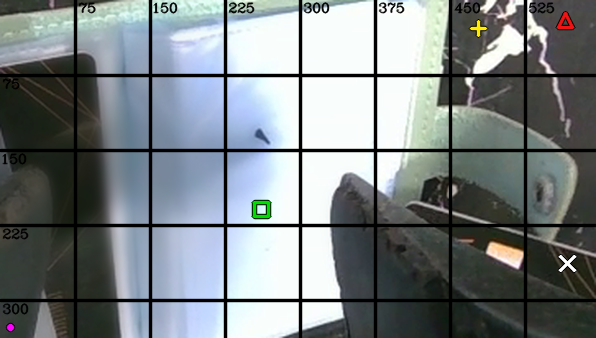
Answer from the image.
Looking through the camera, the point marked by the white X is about 0.183 metres away.
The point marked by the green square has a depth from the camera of 0.175 metres.
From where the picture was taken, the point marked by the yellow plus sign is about 0.193 metres away.
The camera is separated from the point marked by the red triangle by 0.207 metres.
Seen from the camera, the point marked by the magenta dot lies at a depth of 0.117 metres.
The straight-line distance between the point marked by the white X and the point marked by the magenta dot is 0.130 metres.
